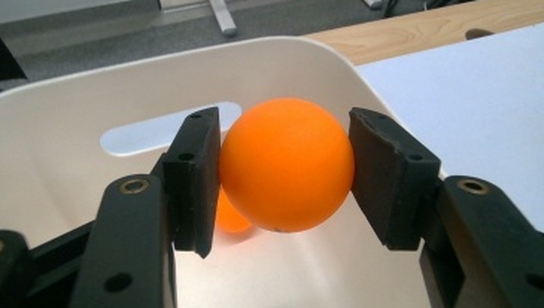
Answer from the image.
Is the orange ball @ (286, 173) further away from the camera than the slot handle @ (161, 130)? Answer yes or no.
No

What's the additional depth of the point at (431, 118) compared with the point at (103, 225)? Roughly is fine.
About 28 centimetres

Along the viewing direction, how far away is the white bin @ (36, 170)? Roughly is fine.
About 16 centimetres

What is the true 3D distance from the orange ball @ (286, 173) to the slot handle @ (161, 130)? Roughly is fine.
About 25 centimetres

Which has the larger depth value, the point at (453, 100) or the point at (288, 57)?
The point at (453, 100)

